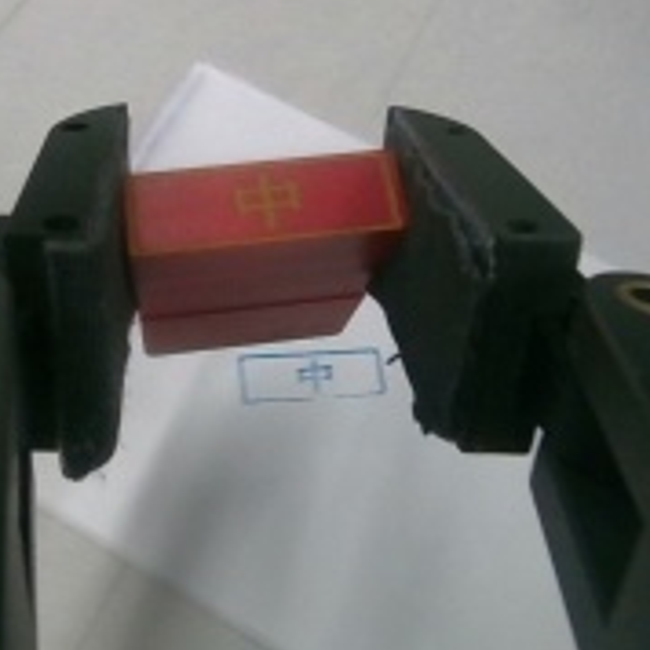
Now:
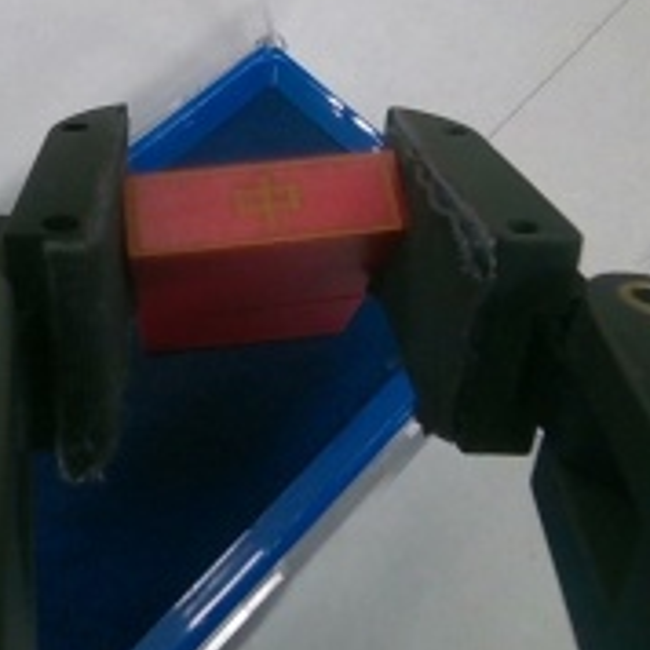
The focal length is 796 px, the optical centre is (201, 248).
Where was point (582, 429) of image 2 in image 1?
on the gripper
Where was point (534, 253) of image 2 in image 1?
on the gripper
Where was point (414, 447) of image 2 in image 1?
out of view
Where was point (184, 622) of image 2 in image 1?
out of view
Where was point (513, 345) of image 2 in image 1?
on the gripper
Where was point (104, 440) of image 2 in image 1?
on the gripper
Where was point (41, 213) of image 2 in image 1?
on the gripper
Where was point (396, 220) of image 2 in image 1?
on the gripper
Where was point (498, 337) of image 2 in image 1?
on the gripper
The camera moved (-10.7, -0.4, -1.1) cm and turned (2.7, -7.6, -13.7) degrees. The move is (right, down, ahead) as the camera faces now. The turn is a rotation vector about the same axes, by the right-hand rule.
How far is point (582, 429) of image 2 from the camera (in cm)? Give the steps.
Same point in image 1: it moves with the camera, so can't triangulate
Estimated depth: about 7.6 cm
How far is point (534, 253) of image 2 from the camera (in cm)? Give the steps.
Same point in image 1: it moves with the camera, so can't triangulate
Estimated depth: about 7.9 cm
